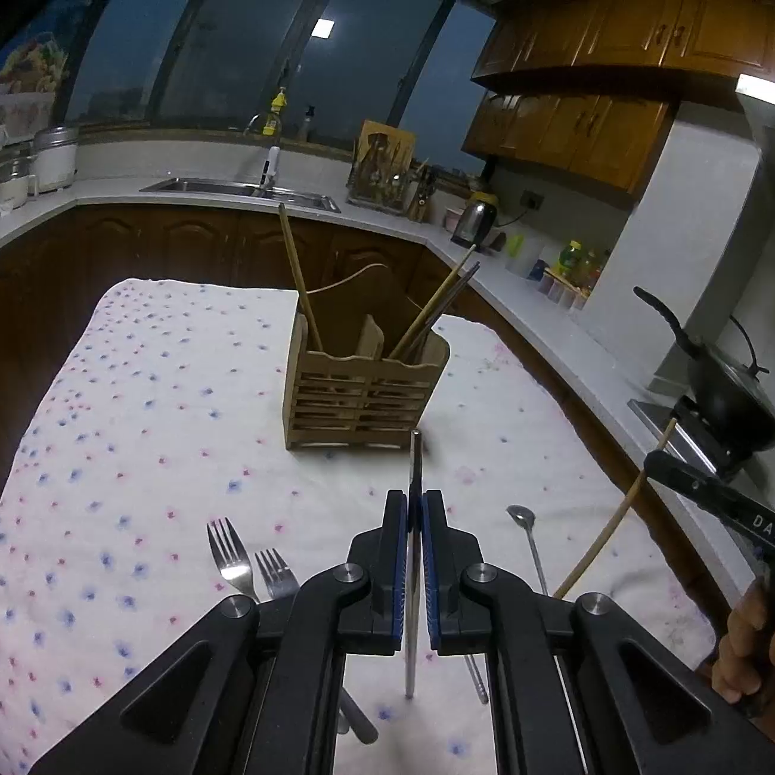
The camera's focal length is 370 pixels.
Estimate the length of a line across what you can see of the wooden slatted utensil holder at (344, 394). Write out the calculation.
Real size ≈ 18.6 cm
Edge pixels: (363, 268), (367, 443)
Apparent size = √((367 − 363)² + (443 − 268)²) = 175 px
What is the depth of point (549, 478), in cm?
47.9
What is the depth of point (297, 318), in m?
0.330
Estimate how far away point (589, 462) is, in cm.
54.9
